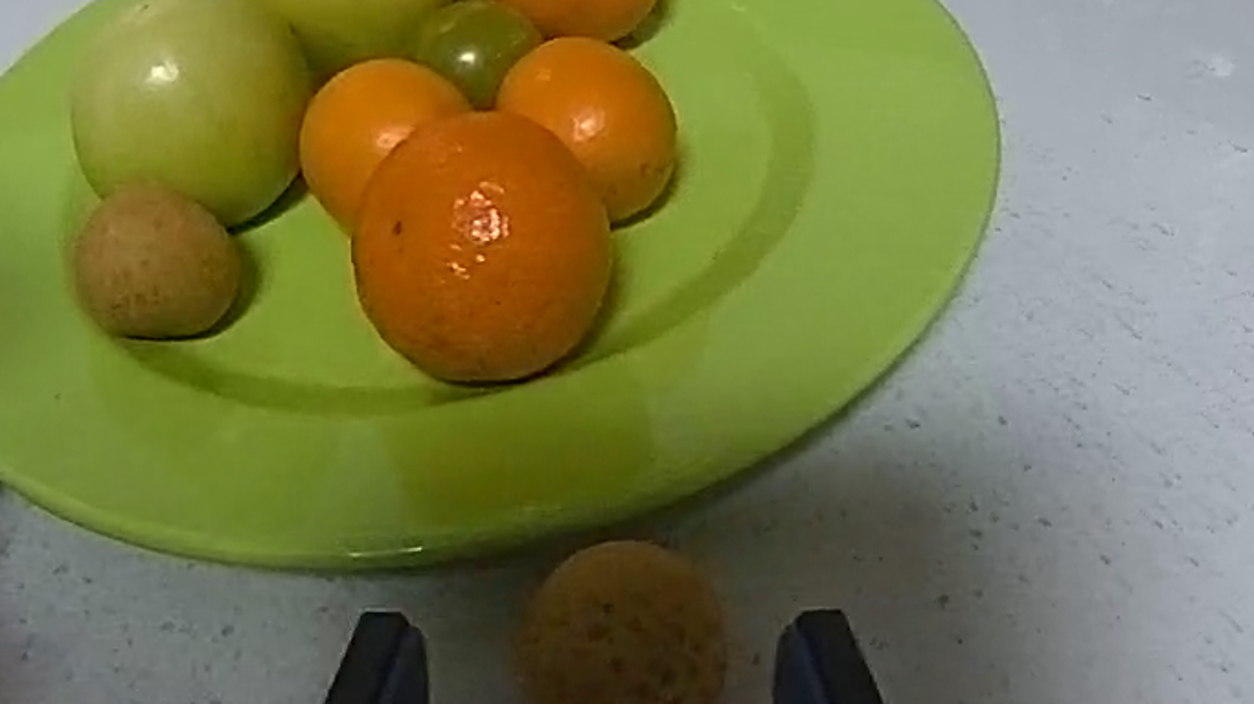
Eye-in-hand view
To decrease the gap between the small tan round fruit at (155, 261) and the small rough-skinned orange fruit at (626, 653) by moving only the small tan round fruit at (155, 261), do I sweep it right or left in the image?
[a] left
[b] right
b
Is a rightward move in the image the correct choice for getting from the small tan round fruit at (155, 261) to the small rough-skinned orange fruit at (626, 653)?
[a] no
[b] yes
b
